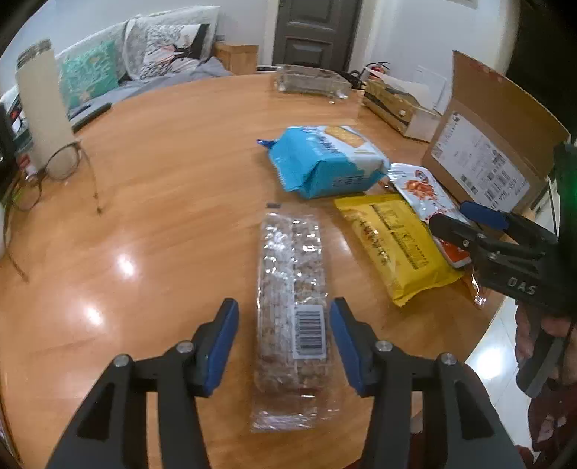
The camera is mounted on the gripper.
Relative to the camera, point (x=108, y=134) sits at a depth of 0.26m.
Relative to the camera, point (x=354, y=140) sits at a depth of 0.20m.
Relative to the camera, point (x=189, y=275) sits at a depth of 0.14m.
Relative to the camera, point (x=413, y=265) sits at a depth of 0.14m.
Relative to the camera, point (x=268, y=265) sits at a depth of 0.14m.
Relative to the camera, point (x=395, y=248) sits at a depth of 0.15m.
